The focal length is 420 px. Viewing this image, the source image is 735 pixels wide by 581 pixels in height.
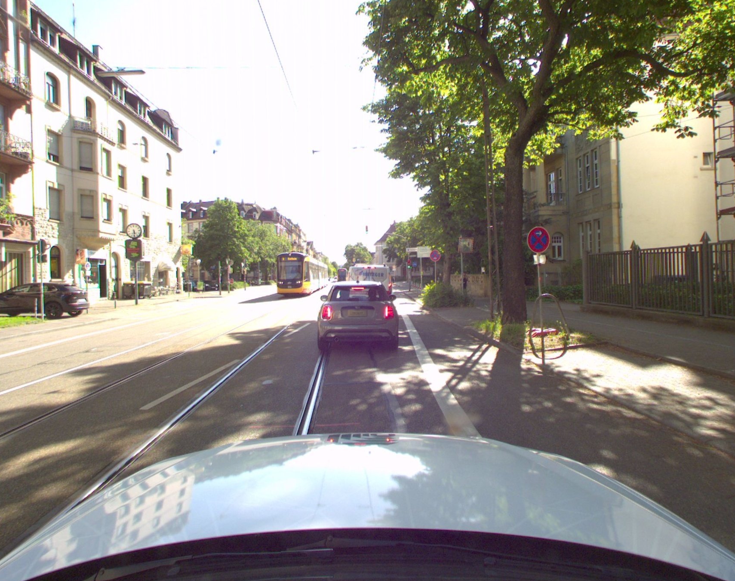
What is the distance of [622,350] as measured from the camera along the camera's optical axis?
829cm

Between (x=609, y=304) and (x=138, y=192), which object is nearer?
(x=609, y=304)

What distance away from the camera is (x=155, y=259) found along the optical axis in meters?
37.8

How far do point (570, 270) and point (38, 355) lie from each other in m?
24.2

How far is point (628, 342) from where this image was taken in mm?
8566

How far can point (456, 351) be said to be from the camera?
8.63 m

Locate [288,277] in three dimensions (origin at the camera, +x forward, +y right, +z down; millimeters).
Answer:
(31619, -6079, -1031)

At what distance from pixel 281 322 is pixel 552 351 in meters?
8.68

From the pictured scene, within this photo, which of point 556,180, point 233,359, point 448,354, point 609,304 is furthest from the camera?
point 556,180

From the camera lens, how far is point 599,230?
24353mm

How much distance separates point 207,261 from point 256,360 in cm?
5689

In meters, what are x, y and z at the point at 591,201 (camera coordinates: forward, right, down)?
(24.63, 13.09, -5.14)

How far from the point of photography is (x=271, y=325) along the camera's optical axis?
13.5m

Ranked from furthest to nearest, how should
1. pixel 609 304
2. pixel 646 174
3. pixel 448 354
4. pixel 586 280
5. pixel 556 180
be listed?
1. pixel 556 180
2. pixel 646 174
3. pixel 586 280
4. pixel 609 304
5. pixel 448 354

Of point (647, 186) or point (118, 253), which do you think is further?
point (118, 253)

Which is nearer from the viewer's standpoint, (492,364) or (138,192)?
(492,364)

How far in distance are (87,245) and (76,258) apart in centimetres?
148

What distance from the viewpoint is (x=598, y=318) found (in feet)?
42.0

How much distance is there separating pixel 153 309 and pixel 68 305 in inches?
258

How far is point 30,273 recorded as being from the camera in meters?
22.6

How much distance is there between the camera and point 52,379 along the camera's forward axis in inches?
256

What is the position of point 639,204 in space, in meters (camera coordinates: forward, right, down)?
(22.68, 14.55, -4.55)

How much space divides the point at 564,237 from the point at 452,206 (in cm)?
1277
